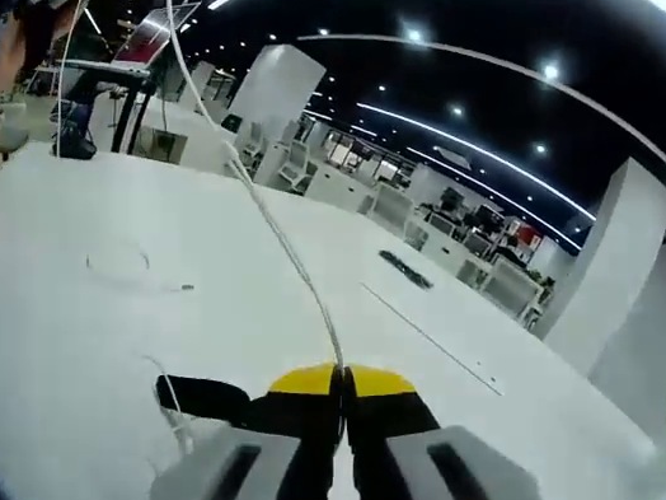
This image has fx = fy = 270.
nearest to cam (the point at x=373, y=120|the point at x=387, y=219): point at x=387, y=219
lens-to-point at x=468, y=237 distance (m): 3.9
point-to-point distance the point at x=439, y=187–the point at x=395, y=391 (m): 5.0
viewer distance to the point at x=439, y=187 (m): 4.6
